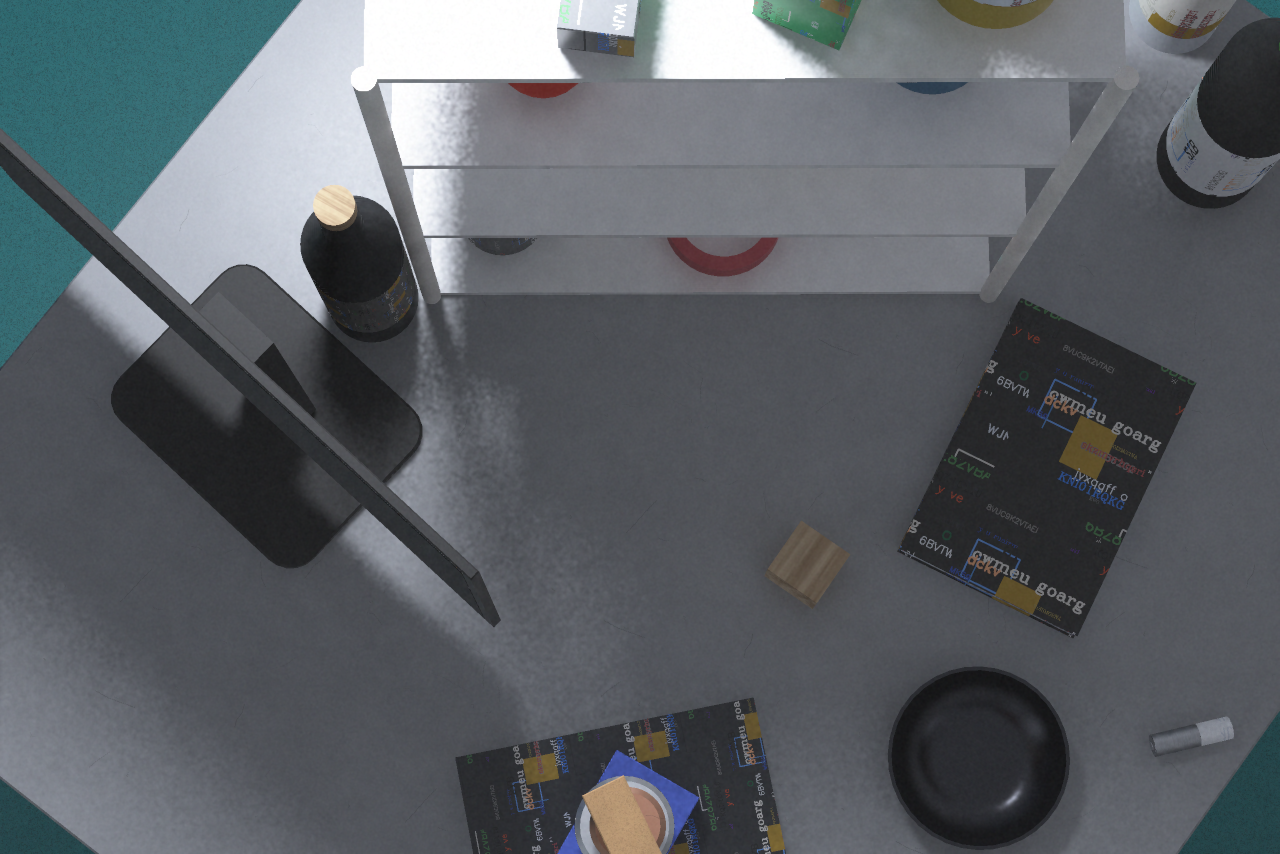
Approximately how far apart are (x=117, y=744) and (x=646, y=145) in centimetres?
69.6

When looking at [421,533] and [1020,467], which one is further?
[1020,467]

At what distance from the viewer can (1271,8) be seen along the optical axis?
119.28 inches

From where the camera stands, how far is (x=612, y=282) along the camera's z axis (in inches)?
84.61

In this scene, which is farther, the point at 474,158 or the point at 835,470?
the point at 835,470

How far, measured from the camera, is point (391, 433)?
212.5 centimetres

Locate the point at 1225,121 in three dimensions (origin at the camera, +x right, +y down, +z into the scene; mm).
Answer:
(446, -233, 1978)

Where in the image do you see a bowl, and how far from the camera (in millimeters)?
(978, 758), 2090 millimeters

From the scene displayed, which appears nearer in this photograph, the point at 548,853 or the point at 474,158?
the point at 474,158

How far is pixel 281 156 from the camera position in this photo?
217.4cm

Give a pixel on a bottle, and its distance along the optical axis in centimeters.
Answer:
[359,265], 193.9 centimeters

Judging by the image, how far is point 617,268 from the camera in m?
2.151

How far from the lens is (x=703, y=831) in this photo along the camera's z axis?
81.45 inches

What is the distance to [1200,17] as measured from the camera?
2.104 meters

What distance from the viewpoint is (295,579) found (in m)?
2.113

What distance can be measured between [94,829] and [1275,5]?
1721mm

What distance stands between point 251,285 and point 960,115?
663 millimetres

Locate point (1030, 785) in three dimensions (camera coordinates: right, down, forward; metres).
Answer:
(0.313, 0.287, 2.081)

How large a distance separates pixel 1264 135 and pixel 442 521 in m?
0.718
